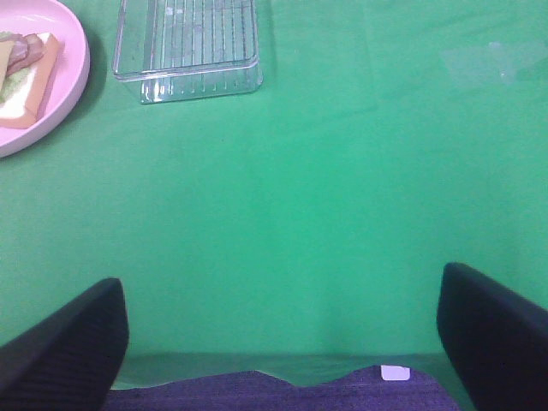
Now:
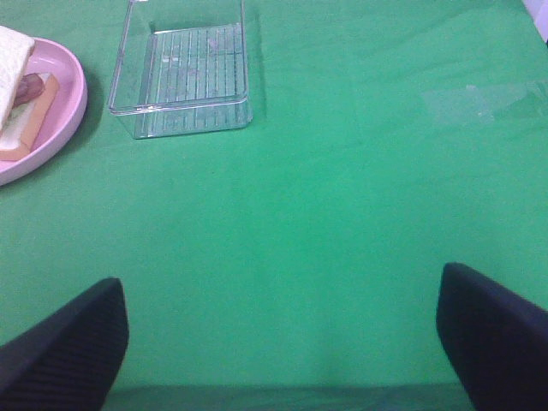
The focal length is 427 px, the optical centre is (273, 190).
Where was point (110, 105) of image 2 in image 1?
[115, 70]
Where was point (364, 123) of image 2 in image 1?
[379, 86]
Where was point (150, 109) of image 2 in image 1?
[155, 75]
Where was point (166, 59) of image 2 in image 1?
[170, 12]
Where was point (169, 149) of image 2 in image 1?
[177, 115]
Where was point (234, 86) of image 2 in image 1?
[242, 45]
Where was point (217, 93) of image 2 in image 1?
[224, 53]
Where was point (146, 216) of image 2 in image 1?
[157, 186]
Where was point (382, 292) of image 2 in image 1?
[393, 265]
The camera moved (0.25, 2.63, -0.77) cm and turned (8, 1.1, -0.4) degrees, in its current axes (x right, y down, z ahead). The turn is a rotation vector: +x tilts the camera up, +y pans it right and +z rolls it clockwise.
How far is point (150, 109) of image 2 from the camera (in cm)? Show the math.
Match in image 1: (155, 75)
Lens distortion: small
Corrected for the turn = (155, 75) rotated by (-8, -1.1, 0.4) degrees = (150, 136)
Parallax in y = 136 - 109 = 27 px
Pixels from centre = 136 - 190 = -54 px
Depth = (focal length * move down - pixels from centre * move ahead) / parallax = (427 * 2.63 - (-54) * (-0.77)) / 27 = (1123.01 - 41.58) / 27 = 1081.43 / 27 = 40.1 cm
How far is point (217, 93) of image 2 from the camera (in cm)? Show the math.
Match in image 1: (224, 53)
Lens distortion: small
Corrected for the turn = (224, 53) rotated by (-8, -1.1, 0.4) degrees = (218, 116)
Parallax in y = 116 - 93 = 23 px
Pixels from centre = 116 - 190 = -74 px
Depth = (focal length * move down - pixels from centre * move ahead) / parallax = (427 * 2.63 - (-74) * (-0.77)) / 23 = (1123.01 - 56.98) / 23 = 1066.03 / 23 = 46.3 cm
